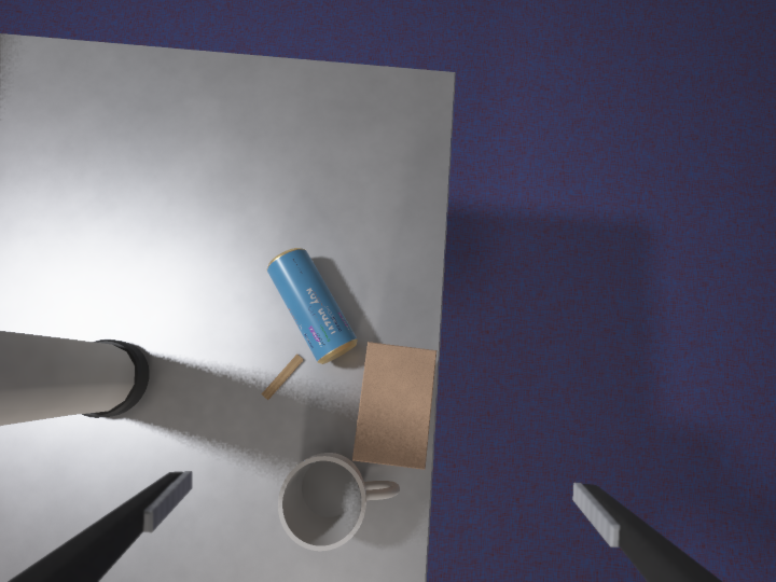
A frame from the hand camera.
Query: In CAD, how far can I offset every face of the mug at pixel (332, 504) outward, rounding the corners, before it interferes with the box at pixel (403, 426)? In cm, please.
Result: 1.9
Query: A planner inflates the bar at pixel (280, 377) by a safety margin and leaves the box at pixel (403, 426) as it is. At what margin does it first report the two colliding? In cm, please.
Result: 8.0
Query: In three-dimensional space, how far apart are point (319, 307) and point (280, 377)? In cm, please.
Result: 10.4
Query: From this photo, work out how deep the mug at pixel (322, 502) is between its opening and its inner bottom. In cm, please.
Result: 6.8
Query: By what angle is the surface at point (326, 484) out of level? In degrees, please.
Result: 0
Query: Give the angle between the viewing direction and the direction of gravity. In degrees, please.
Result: 12
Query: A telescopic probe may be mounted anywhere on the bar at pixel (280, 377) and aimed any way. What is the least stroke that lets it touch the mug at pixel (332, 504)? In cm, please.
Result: 8.5
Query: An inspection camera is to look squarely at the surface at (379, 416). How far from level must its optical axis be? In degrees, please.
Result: 90
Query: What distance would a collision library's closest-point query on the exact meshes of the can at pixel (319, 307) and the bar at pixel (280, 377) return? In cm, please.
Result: 2.1
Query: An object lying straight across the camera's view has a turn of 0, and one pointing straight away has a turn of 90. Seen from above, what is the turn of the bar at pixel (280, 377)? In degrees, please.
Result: 50
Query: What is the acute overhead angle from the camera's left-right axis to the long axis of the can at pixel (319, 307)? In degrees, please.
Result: 59
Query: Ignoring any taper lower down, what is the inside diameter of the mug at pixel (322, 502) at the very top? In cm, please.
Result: 7.8
